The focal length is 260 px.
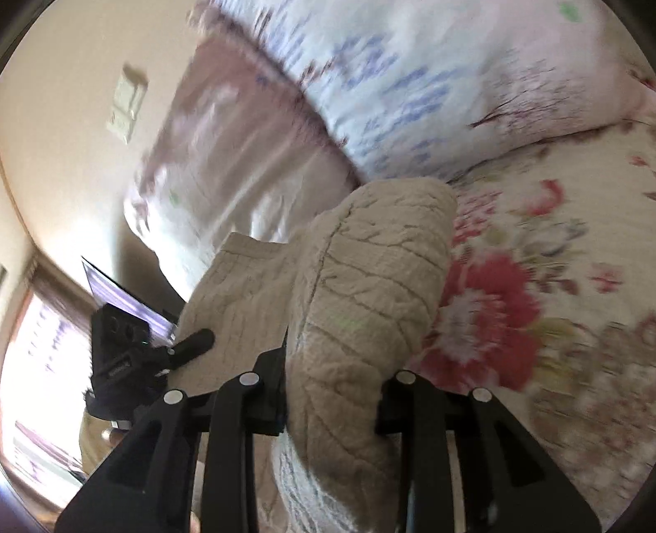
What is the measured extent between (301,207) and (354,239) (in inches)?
7.49

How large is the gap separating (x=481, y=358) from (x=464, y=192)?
166mm

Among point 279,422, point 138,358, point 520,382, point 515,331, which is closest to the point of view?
point 279,422

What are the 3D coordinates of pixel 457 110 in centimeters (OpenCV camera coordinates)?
(11.4, -13.6, 17.1)

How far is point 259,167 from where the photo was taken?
27.9 centimetres

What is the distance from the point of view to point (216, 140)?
26.2 cm

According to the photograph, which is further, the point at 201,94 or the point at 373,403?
the point at 201,94

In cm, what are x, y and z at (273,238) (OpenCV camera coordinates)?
(-6.9, -3.5, 31.6)

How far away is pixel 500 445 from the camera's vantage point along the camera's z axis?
0.149ft

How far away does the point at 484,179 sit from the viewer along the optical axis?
0.214 m

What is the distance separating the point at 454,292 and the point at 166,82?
526 millimetres

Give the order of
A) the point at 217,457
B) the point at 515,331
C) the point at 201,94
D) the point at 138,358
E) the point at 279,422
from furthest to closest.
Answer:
the point at 201,94 > the point at 138,358 > the point at 515,331 > the point at 279,422 > the point at 217,457

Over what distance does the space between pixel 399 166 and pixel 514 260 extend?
0.472ft

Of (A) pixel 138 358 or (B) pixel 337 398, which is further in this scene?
(A) pixel 138 358

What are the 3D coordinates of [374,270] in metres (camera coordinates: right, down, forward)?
(0.018, 0.002, 0.098)

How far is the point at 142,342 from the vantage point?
0.791 ft

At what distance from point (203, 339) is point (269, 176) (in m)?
0.196

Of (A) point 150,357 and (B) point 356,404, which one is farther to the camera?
(A) point 150,357

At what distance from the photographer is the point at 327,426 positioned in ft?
0.224

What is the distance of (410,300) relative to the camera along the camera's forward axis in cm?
8.7

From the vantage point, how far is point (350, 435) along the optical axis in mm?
67

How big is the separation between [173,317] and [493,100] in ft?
3.817

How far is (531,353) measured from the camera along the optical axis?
0.114 meters
